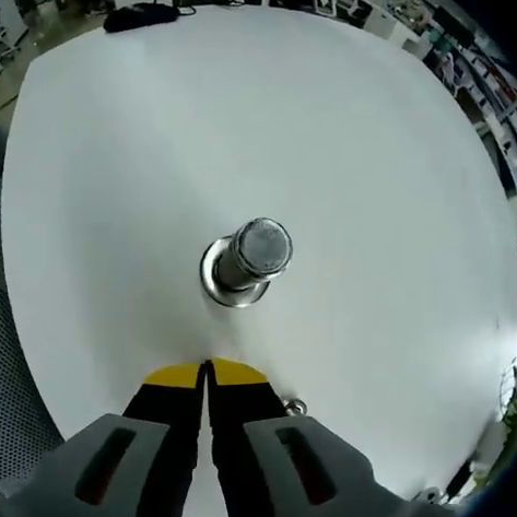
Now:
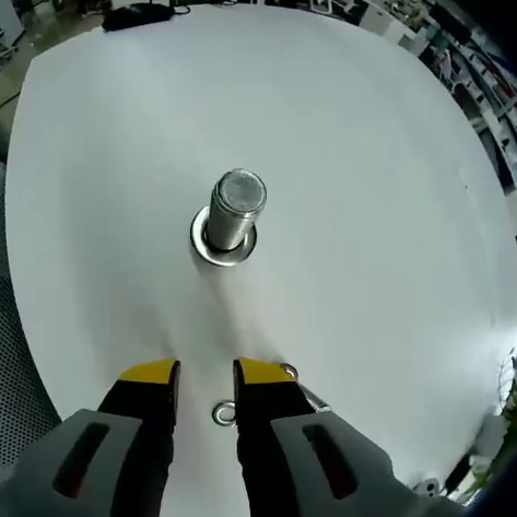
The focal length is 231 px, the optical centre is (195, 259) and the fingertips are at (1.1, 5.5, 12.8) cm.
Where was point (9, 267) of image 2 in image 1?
[5, 279]
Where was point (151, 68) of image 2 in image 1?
[155, 73]
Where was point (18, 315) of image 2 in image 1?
[14, 325]
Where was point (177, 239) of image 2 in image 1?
[185, 271]
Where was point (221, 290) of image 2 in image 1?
[230, 328]
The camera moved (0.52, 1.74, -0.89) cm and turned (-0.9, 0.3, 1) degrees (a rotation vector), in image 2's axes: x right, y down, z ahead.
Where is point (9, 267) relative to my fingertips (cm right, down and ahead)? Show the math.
In image 1: (5, 279)
Lens distortion: too large to triangulate
Depth by eye ~ 14.1 cm
Right of the camera ~ -14.9 cm
Down from the camera ~ 0.7 cm
From the fingertips = (right, down, depth) - fingertips = (-14.9, 0.7, 14.1) - (1.1, 5.5, 12.8) = (-16.0, -4.8, 1.3) cm
Between the fingers? no
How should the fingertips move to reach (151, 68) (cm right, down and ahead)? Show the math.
In image 1: (155, 73)
Lens distortion: too large to triangulate
Depth by eye ~ 17.5 cm
Right of the camera ~ -4.5 cm
Down from the camera ~ -19.7 cm
From the fingertips = (right, down, depth) - fingertips = (-4.5, -19.7, 17.5) - (1.1, 5.5, 12.8) = (-5.6, -25.2, 4.7) cm
Between the fingers? no
